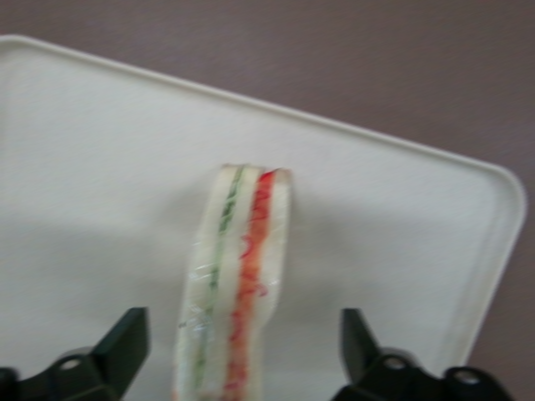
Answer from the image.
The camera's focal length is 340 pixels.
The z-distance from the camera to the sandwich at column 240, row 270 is 17 cm.
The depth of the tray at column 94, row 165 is 23 cm.
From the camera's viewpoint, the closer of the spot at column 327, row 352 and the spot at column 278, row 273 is the spot at column 278, row 273.
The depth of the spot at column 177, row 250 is 25 cm.
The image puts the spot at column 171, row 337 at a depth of 26 cm.
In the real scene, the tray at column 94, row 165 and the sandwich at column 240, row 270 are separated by 14 cm, point to point.
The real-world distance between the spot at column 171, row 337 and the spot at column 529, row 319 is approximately 28 cm.
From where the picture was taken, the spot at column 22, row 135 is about 23 cm away.
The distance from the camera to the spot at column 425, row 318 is 26 cm.
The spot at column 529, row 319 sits 27 cm from the camera.
